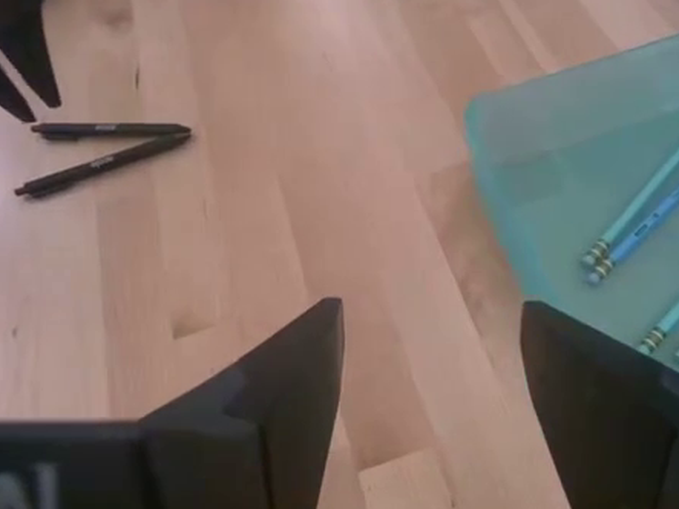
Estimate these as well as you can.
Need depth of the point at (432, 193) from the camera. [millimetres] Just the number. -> 340
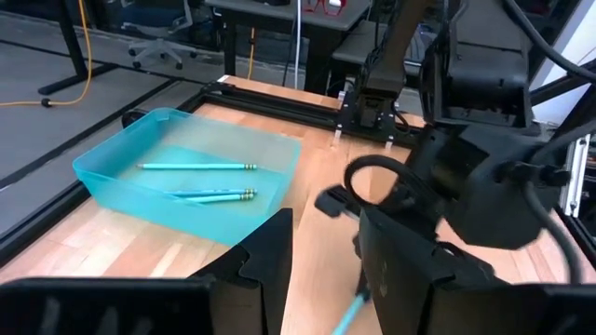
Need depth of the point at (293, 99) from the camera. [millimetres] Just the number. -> 755
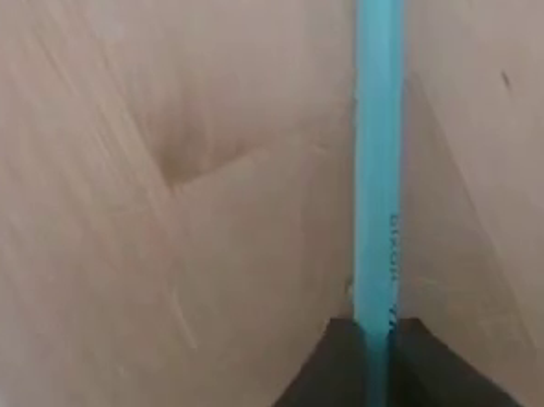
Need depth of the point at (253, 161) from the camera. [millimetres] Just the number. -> 85
